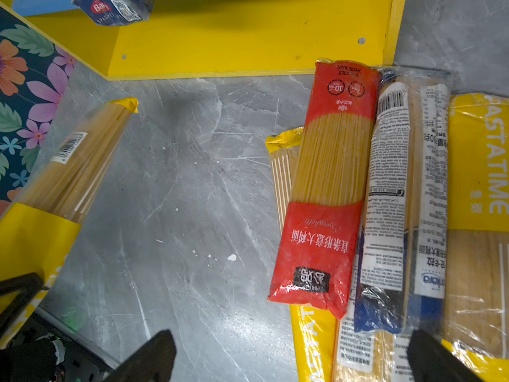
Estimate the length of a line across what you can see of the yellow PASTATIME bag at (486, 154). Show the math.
Real size ≈ 14.1 cm
Edge pixels: (486, 94), (487, 230)
Size in the image = √((487 − 486)² + (230 − 94)²) = 136 px
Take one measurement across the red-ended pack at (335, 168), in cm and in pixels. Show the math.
Real size ≈ 27.6 cm
Edge pixels: (307, 304), (357, 63)
Size in the image = √((357 − 307)² + (304 − 63)²) = 246 px
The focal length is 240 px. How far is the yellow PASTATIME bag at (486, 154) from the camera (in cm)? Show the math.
Distance = focal length × real size ÷ size in the image = 240 × 14.1 ÷ 136 = 24.9 cm
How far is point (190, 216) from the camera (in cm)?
36.4
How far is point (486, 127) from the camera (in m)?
0.248
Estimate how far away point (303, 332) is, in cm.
26.5
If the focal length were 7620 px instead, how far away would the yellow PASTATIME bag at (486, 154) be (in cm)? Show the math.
Distance = focal length × real size ÷ size in the image = 7620 × 14.1 ÷ 136 = 790.0 cm
